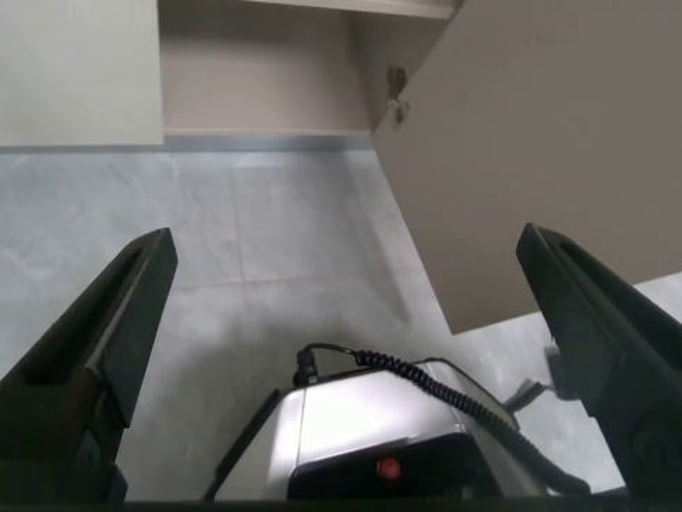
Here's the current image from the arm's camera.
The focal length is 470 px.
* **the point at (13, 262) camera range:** 72.2 centimetres
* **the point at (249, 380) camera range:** 79.6 centimetres
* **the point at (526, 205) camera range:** 58.7 centimetres
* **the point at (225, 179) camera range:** 89.0 centimetres
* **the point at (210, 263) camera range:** 83.5 centimetres
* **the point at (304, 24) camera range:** 91.2 centimetres
